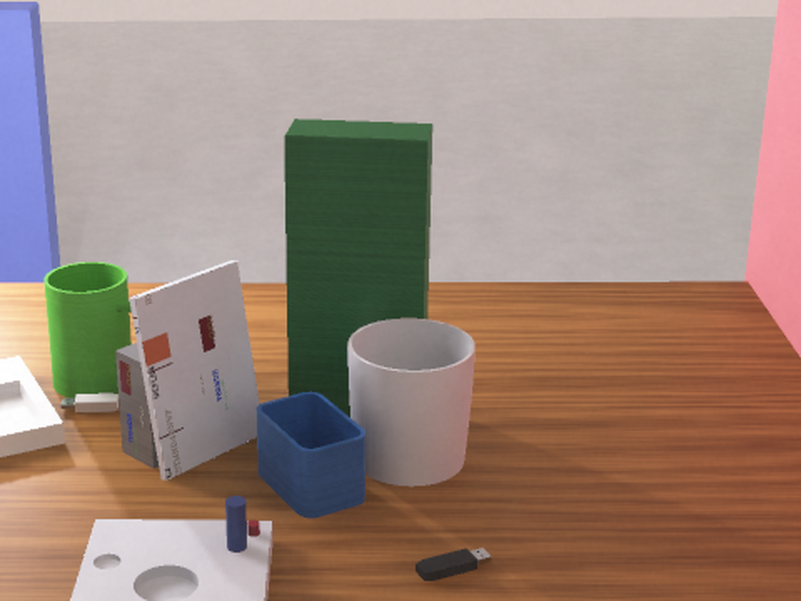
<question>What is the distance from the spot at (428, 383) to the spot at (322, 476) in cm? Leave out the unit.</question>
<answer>10</answer>
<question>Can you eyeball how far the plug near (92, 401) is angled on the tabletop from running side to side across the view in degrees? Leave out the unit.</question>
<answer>6</answer>
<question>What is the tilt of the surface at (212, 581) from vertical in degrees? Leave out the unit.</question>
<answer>90</answer>
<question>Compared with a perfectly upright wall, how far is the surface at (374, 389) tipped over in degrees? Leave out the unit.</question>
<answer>2</answer>
